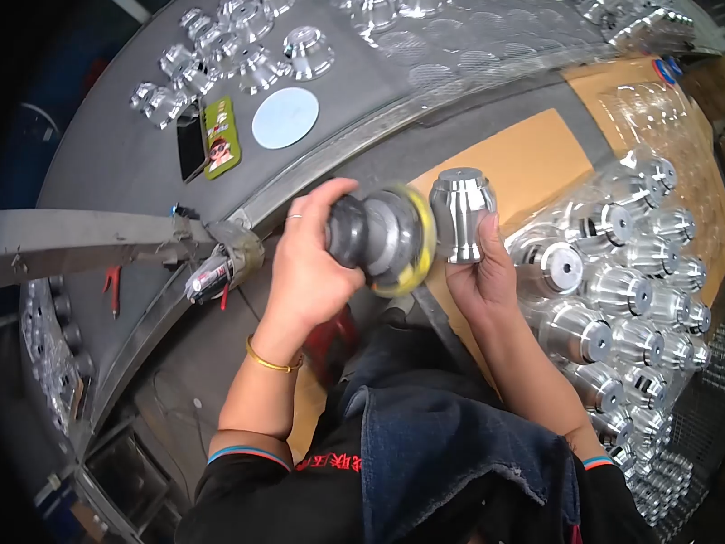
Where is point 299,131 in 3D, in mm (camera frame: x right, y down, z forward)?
(-108, -223, 402)

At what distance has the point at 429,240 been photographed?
25.0 centimetres

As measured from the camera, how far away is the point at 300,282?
215mm

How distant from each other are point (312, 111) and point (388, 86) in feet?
0.424

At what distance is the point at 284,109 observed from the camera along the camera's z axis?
15.89 inches

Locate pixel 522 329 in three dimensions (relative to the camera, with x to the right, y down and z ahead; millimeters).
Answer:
(161, 58, 247)

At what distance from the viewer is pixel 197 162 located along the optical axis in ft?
1.327

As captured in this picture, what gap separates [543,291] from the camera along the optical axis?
268 mm

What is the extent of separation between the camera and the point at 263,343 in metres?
0.232

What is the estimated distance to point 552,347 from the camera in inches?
12.14

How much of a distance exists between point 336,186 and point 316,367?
56.6 centimetres

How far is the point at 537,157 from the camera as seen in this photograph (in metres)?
0.384

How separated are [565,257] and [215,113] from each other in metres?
0.596

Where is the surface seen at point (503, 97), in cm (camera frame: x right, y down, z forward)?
(23.4, -32.1, 38.4)

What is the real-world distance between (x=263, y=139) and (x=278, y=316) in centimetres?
33.5

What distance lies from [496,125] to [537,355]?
378 mm

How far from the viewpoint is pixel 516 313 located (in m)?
0.247
